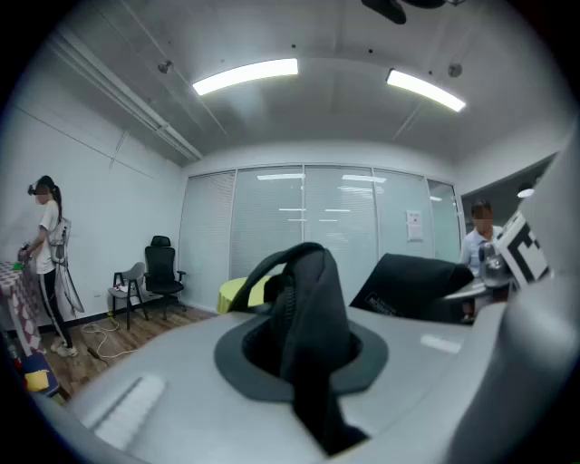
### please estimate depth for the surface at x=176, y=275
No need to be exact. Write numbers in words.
Two hundred one centimetres.

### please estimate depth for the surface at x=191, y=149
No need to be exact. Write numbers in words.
One hundred ninety-five centimetres.

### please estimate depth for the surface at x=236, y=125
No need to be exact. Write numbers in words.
Two hundred thirty-one centimetres.

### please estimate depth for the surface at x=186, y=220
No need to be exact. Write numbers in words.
Two hundred fourteen centimetres.

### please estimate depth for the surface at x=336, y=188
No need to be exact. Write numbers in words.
One hundred ninety-seven centimetres.

